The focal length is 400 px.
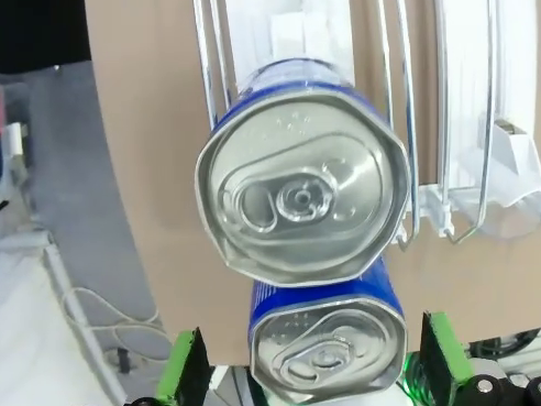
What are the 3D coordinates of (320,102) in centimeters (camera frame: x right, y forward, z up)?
(1.1, 8.6, 2.2)

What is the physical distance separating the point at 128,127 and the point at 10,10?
724 millimetres

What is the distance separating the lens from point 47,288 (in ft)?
4.592

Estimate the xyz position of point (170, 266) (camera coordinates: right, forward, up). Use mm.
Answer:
(-72, 278, -45)

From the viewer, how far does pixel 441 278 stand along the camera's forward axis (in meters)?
0.273

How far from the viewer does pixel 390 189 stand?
9.4 centimetres

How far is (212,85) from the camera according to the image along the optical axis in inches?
8.67

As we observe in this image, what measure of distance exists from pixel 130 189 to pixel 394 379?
0.200m

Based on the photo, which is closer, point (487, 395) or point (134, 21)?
point (487, 395)

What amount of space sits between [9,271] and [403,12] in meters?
1.612

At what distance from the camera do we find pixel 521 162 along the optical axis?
7.01 inches

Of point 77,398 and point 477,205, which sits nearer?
point 477,205

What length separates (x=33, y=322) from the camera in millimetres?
1280

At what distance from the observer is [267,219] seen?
9.7cm

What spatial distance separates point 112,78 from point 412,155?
0.611ft

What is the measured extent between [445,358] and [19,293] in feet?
4.953

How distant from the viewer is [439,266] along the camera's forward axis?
0.268 metres

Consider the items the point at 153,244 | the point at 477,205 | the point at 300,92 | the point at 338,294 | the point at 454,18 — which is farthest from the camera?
the point at 153,244

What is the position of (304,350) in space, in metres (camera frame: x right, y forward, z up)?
(0.010, 0.118, -0.046)

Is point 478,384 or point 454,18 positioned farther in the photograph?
point 454,18

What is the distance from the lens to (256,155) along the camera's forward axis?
0.090 m

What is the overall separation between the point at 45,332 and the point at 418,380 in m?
1.416

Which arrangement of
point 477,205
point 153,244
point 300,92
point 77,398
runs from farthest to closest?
point 77,398 > point 153,244 > point 477,205 > point 300,92
